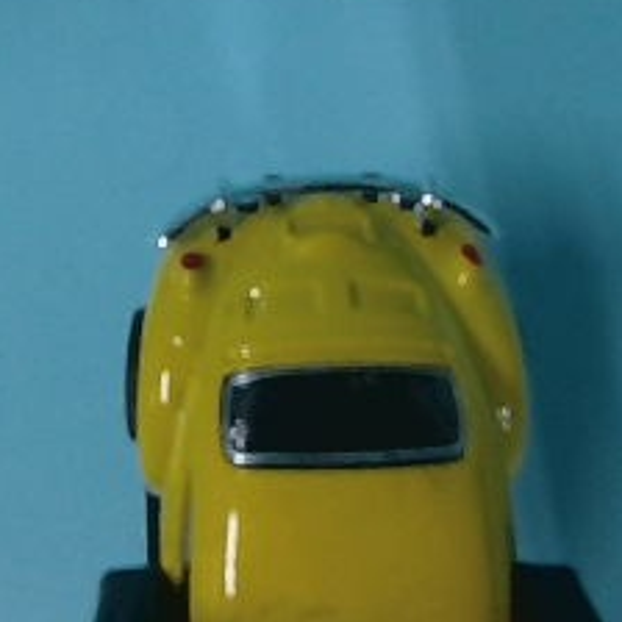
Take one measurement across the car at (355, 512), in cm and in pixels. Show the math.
Real size ≈ 4.3 cm
Edge pixels: (151, 512), (509, 512)
Size in pixels = 509 - 151 = 358 px
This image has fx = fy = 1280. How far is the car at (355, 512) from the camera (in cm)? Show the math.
Depth = focal length × real size / size in pixels = 1280 × 4.3 / 358 = 15.4 cm
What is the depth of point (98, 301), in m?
0.201
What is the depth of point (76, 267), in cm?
20.0
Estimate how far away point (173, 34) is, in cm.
19.6
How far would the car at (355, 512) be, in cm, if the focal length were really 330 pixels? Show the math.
Depth = focal length × real size / size in pixels = 330 × 4.3 / 358 = 4.0 cm
